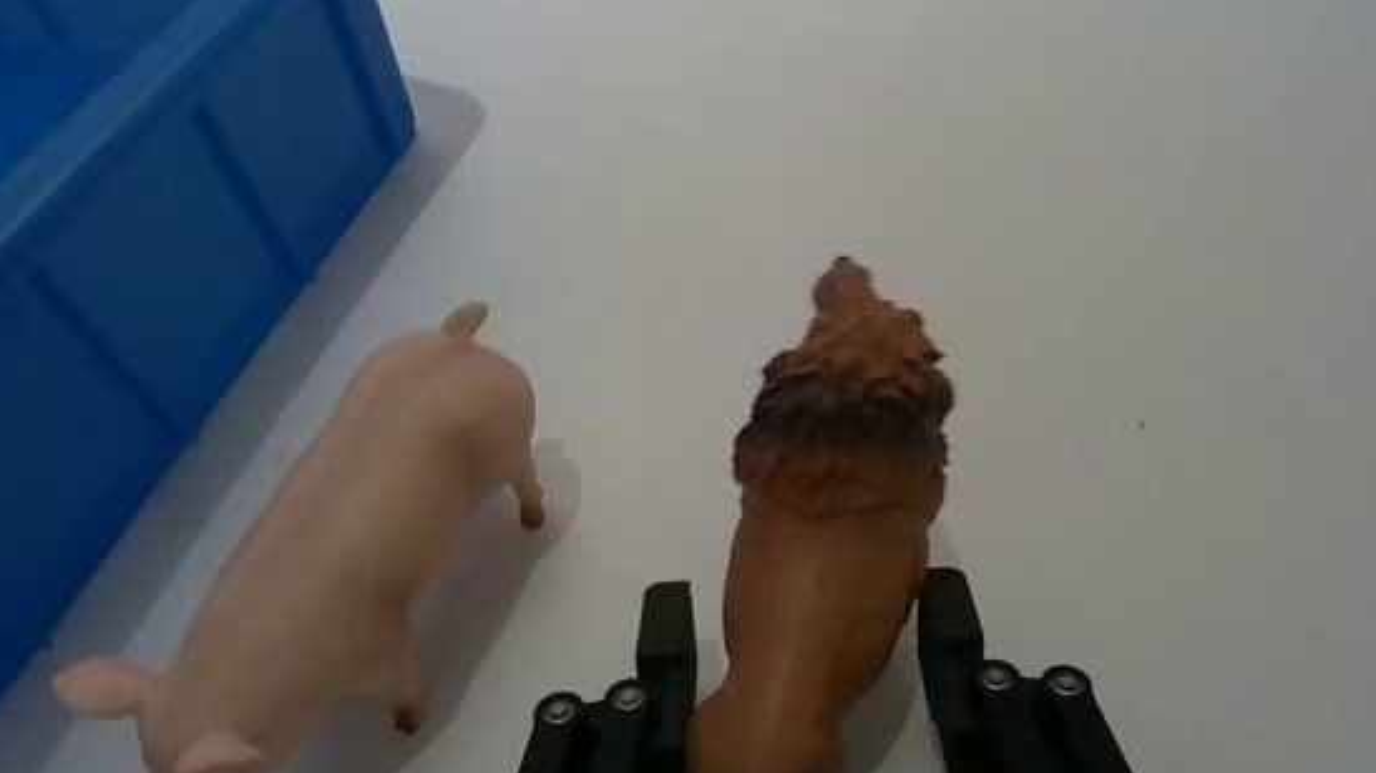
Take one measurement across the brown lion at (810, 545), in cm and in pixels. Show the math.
Real size ≈ 3.0 cm
Opposite edges: (736, 533), (927, 564)
Size in the image = √((927 - 736)² + (564 - 533)²) = 193 px
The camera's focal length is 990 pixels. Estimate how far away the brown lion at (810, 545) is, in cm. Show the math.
Distance = focal length × real size / size in the image = 990 × 3.0 / 193 = 15.4 cm
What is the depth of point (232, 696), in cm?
13.8
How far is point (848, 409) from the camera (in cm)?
15.4
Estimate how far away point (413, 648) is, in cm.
18.4
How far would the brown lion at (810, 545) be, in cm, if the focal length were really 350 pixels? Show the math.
Distance = focal length × real size / size in the image = 350 × 3.0 / 193 = 5.4 cm
